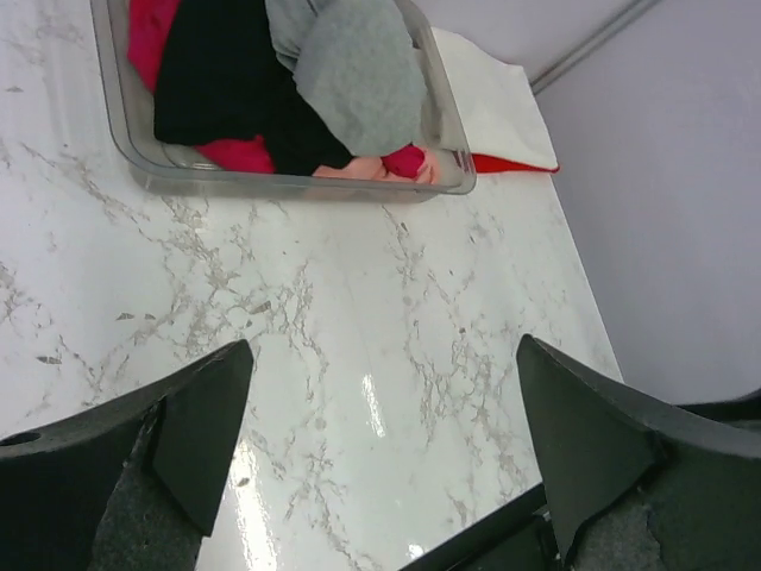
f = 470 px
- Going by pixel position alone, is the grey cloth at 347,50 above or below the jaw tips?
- above
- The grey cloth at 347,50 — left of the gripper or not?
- yes
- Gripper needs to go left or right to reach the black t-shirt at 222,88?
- left
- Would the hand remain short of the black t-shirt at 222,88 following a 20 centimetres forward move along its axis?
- yes
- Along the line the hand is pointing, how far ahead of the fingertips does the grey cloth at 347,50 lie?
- 36.3 centimetres
